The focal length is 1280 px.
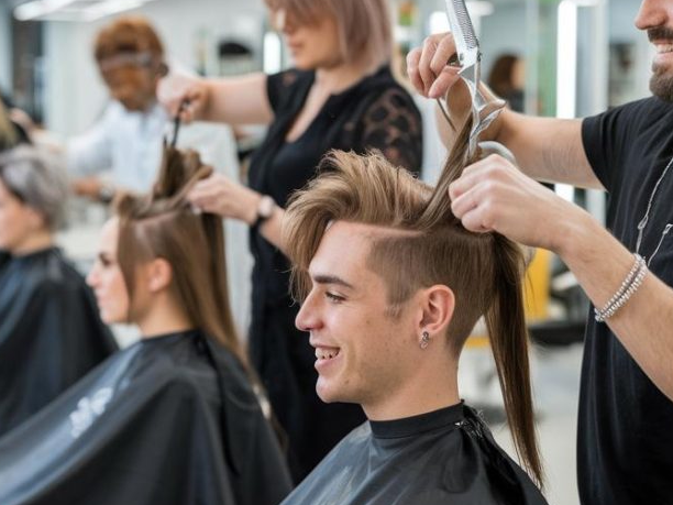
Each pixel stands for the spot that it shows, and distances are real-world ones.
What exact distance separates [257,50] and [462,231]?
897 centimetres

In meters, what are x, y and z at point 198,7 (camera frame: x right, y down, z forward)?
(-1.28, -2.27, 11.81)

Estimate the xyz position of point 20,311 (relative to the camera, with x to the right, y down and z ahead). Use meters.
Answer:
(-0.87, 0.16, 3.55)

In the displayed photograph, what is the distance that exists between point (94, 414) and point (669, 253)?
1.36 m

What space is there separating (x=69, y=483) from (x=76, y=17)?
12036mm

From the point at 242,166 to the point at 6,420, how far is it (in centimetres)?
99

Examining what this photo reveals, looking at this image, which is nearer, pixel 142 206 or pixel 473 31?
pixel 473 31

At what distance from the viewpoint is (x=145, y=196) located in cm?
252

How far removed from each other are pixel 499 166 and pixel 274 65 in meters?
8.43

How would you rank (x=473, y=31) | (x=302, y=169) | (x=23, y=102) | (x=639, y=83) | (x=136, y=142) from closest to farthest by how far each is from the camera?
1. (x=473, y=31)
2. (x=302, y=169)
3. (x=136, y=142)
4. (x=639, y=83)
5. (x=23, y=102)

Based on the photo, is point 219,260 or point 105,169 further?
point 105,169

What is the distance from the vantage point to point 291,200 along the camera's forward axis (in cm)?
164

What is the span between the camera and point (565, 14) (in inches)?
232

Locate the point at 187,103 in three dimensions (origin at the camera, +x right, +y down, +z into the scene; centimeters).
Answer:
(-28, -28, 245)

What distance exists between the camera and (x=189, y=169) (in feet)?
8.03

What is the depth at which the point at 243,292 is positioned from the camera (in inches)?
135

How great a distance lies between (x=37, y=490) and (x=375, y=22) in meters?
1.03

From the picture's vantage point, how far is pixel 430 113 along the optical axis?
11.2 ft

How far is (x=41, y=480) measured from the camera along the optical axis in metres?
2.28

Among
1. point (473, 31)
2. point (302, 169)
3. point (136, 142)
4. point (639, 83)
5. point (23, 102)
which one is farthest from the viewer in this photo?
point (23, 102)

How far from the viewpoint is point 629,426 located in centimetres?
133

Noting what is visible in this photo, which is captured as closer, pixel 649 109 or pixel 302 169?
pixel 649 109

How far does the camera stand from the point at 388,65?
239 centimetres
